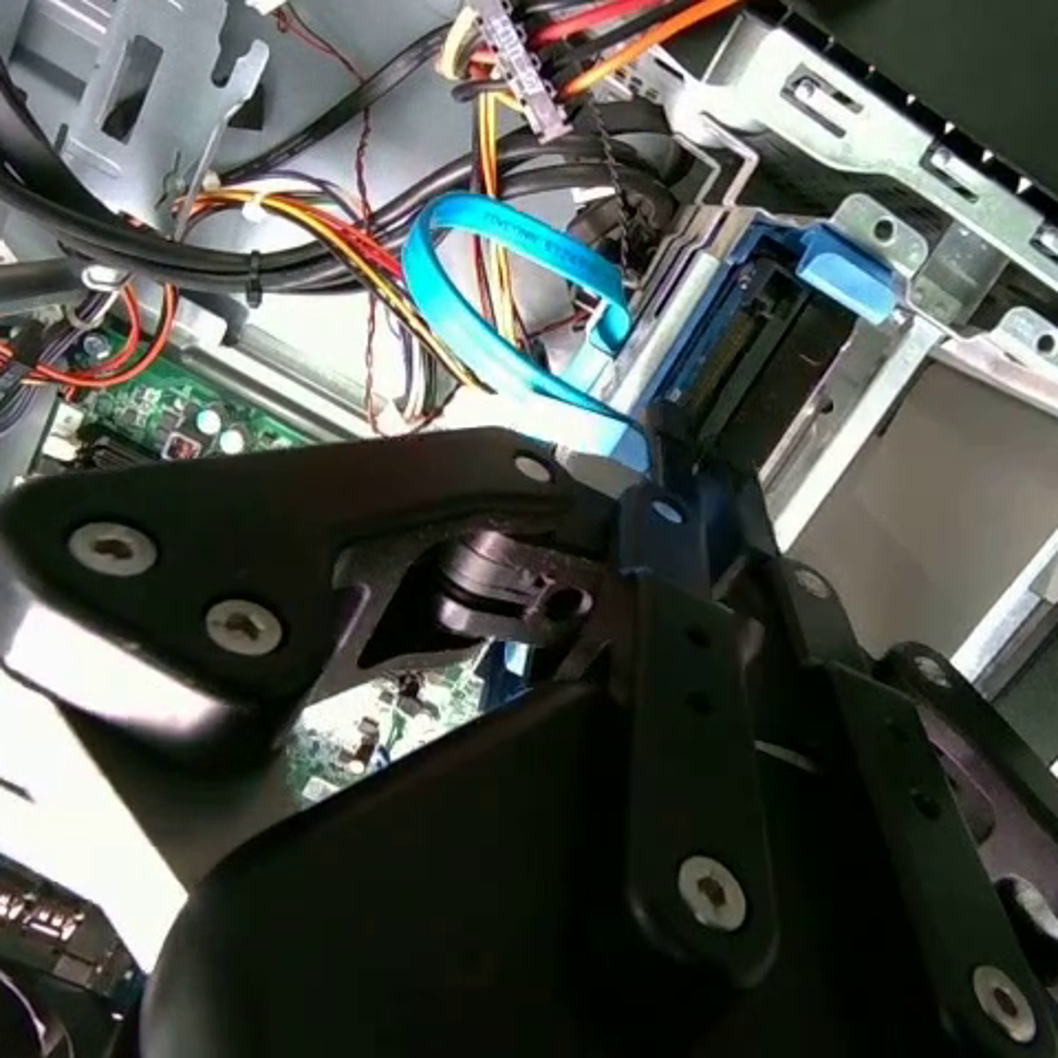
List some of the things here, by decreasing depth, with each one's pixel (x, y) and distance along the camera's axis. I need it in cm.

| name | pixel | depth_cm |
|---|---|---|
| green circuit board | [333, 746] | 34.5 |
| green circuit board | [168, 411] | 29.6 |
| black cable bundle | [422, 51] | 26.1 |
| blue flat cable | [547, 406] | 14.6 |

